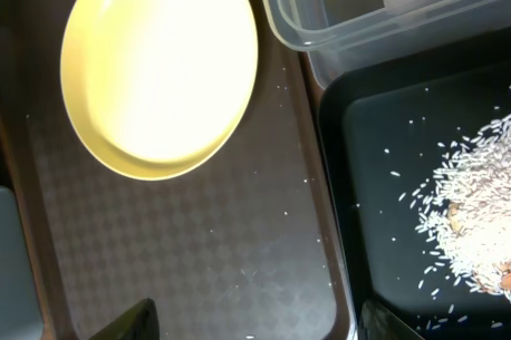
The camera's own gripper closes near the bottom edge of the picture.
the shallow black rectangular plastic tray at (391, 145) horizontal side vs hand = Right.
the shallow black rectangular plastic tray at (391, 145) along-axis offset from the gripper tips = 16.6 cm.
